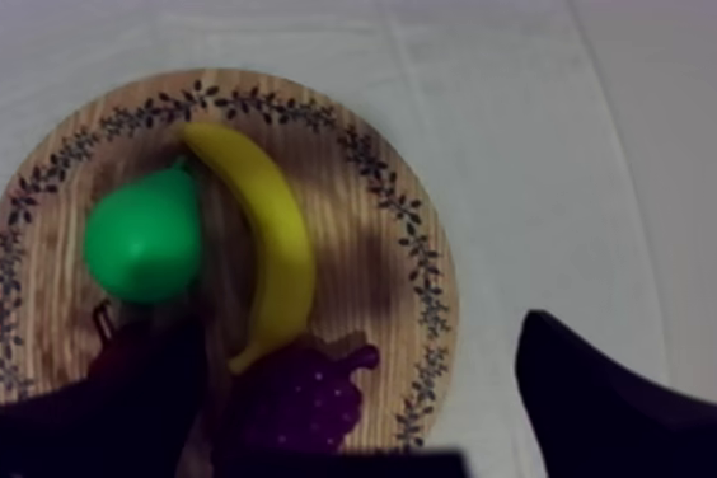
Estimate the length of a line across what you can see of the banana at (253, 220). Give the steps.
Real span ≈ 12.9 cm
Edges: (235, 129), (279, 347)
Apparent span = √((279 − 235)² + (347 − 129)²) = 222 px
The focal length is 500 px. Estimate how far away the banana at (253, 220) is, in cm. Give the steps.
Distance = focal length × real span / apparent span = 500 × 12.9 / 222 = 29.1 cm
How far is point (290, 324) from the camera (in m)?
0.267
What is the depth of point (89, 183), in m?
0.255
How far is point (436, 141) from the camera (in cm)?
34.4
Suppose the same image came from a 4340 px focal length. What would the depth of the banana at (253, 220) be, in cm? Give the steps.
Distance = focal length × real span / apparent span = 4340 × 12.9 / 222 = 252.2 cm
